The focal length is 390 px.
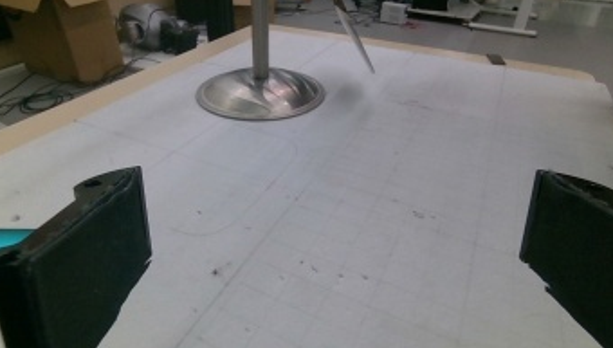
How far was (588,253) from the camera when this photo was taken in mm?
70

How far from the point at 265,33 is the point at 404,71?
214 mm

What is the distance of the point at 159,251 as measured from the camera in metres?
0.25

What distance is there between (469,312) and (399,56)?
0.45m

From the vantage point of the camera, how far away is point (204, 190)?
30.1cm

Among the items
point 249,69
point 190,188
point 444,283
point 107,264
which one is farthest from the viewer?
point 249,69

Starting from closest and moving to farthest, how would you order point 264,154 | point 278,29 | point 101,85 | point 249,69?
point 264,154 → point 249,69 → point 278,29 → point 101,85

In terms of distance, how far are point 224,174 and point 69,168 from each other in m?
0.13

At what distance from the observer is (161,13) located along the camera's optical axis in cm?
236.3

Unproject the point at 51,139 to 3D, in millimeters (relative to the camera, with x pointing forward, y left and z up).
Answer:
(355, 238, 32)

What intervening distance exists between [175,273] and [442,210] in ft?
0.63

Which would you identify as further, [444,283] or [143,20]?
[143,20]

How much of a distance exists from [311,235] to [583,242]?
0.20 meters

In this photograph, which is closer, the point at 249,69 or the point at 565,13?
the point at 249,69

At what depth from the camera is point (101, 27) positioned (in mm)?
1970

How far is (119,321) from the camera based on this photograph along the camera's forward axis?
204mm

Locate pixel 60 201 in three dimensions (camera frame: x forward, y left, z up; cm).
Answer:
(28.3, 18.2, -2.0)

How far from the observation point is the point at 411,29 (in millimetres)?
3063

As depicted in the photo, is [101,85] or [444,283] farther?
[101,85]

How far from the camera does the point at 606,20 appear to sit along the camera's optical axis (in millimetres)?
3482

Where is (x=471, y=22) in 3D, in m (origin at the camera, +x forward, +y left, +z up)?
(3.131, -1.322, 1.218)

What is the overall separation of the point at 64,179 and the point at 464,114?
1.288 feet

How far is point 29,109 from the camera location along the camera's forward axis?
1.76m
